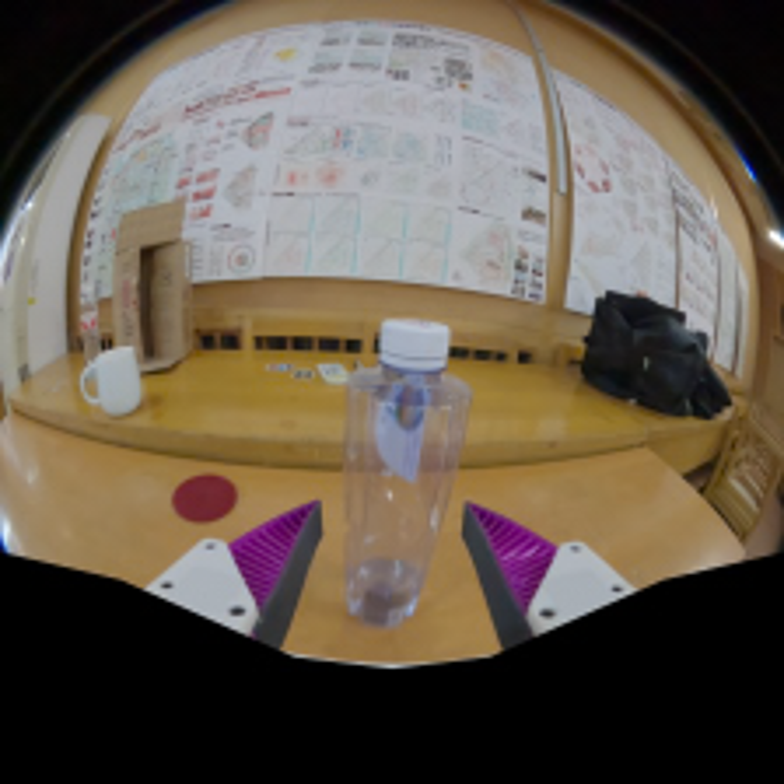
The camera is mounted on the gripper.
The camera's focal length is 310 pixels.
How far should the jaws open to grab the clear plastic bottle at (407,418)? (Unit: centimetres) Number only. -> 5.8
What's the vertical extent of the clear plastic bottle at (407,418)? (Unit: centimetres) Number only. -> 23.2
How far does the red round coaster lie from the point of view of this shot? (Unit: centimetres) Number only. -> 30.1
